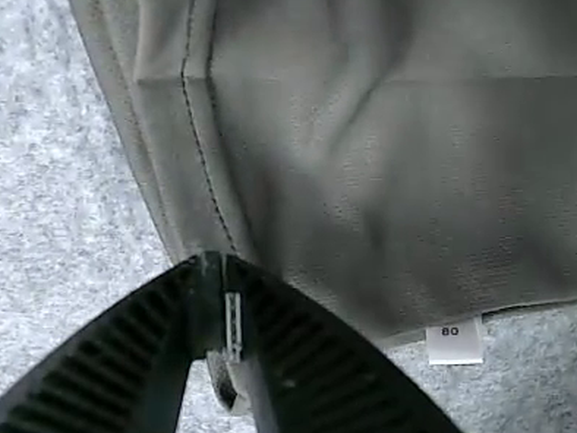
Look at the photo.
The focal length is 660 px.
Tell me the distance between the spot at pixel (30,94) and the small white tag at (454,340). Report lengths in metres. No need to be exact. 0.14 metres
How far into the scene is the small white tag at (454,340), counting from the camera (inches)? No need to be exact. 8 inches
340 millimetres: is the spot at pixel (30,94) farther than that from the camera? no
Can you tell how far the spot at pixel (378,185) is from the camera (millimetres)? 178 millimetres
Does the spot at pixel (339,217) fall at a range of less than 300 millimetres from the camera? yes
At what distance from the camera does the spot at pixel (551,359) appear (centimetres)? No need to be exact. 24 centimetres
